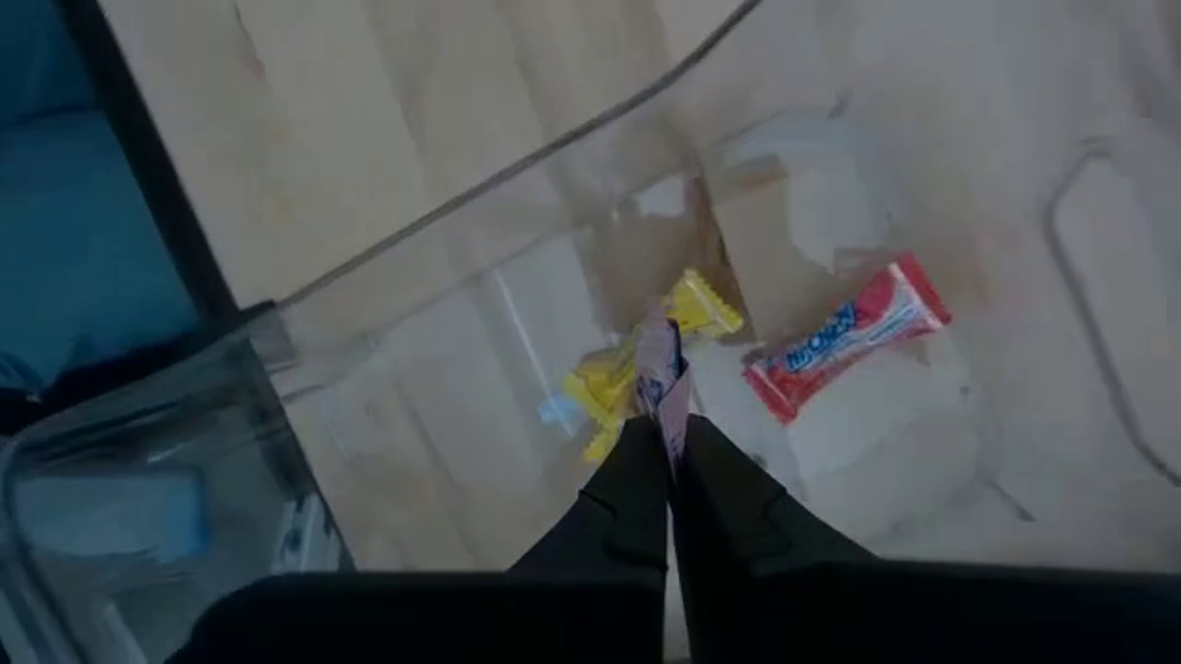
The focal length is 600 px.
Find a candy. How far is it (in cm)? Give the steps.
Position in the image: (895, 312)
Edges: (757, 394), (931, 285)
Apparent size = √((931 − 757)² + (394 − 285)²) = 205 px
True size ≈ 6.1 cm
Distance from the camera = focal length × true size / apparent size = 600 × 6.1 / 205 = 17.9 cm
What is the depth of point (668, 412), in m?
0.10
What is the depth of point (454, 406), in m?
0.23
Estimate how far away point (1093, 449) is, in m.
0.19
